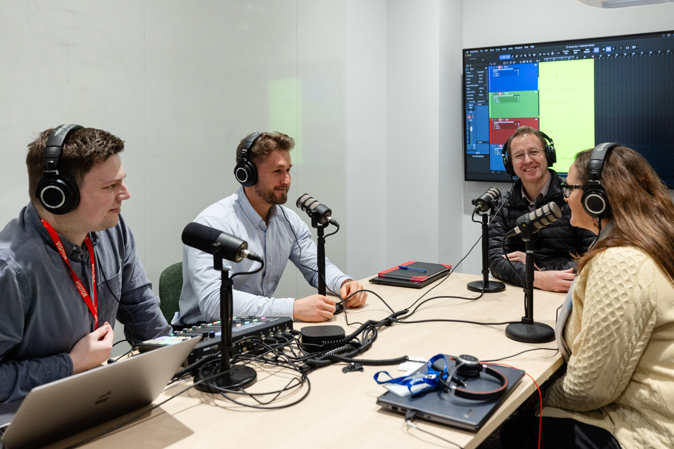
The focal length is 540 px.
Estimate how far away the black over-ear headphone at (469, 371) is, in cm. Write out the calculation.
Opposite edges: (431, 362), (506, 387)
Actual size across the view ≈ 19.3 cm
Size in the image = sqrt((506 - 431)^2 + (387 - 362)^2) = 79 px
Depth = focal length * actual size / size in the image = 540 * 19.3 / 79 = 131.9 cm
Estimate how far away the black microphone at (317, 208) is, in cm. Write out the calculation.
Opposite edges: (298, 197), (338, 225)
Actual size across the view ≈ 17.7 cm
Size in the image = sqrt((338 - 298)^2 + (225 - 197)^2) = 49 px
Depth = focal length * actual size / size in the image = 540 * 17.7 / 49 = 195.1 cm
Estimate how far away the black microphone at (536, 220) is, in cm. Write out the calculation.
Opposite edges: (505, 237), (555, 203)
Actual size across the view ≈ 20.4 cm
Size in the image = sqrt((555 - 505)^2 + (237 - 203)^2) = 60 px
Depth = focal length * actual size / size in the image = 540 * 20.4 / 60 = 183.6 cm
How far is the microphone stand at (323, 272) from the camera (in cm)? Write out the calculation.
Opposite edges: (330, 218), (334, 314)
Actual size across the view ≈ 35.4 cm
Size in the image = sqrt((334 - 330)^2 + (314 - 218)^2) = 96 px
Depth = focal length * actual size / size in the image = 540 * 35.4 / 96 = 199.1 cm
